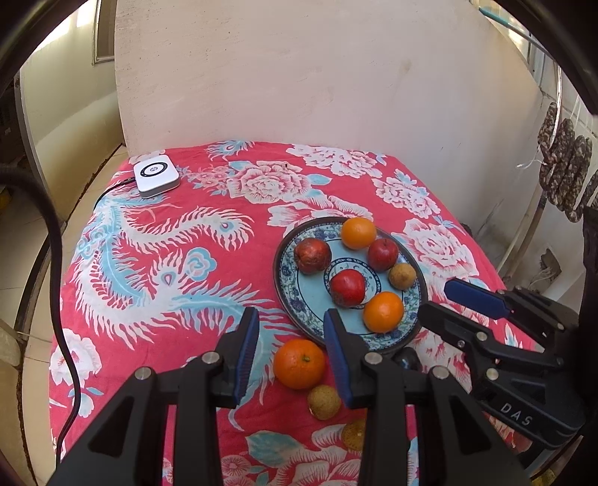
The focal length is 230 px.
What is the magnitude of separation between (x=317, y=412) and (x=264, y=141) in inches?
15.96

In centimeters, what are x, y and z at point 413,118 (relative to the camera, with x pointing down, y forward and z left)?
(-30.4, 38.5, -27.7)

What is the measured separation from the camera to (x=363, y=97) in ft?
1.116

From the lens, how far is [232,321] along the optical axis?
0.169 m

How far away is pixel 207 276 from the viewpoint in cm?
19.3

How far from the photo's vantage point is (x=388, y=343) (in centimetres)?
16.1

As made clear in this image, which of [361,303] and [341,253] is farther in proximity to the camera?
[341,253]

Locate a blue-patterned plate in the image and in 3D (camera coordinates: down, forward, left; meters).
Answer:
(288, 295), at (0.031, 0.180, 0.001)

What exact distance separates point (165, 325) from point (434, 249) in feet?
1.020

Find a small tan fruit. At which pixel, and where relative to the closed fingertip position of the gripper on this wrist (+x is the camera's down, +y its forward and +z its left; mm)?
[402,276], offset (-17, 58, -102)

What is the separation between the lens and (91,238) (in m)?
0.196

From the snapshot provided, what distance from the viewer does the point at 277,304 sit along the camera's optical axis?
184mm

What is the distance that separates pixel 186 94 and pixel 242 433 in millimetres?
428

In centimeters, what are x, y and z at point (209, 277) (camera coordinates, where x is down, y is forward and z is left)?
(1.9, 19.2, 6.9)

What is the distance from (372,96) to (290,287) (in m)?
0.399

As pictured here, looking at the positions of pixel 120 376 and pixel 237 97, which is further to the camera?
pixel 237 97

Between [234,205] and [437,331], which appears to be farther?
[234,205]

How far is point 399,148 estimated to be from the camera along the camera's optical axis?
1.449ft

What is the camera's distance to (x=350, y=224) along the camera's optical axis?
0.701 feet

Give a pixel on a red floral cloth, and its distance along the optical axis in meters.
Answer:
[168, 261], 0.196 meters

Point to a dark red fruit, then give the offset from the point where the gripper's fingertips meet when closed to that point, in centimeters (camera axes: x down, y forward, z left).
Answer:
[312,256], offset (-3.5, 5.3, -1.9)
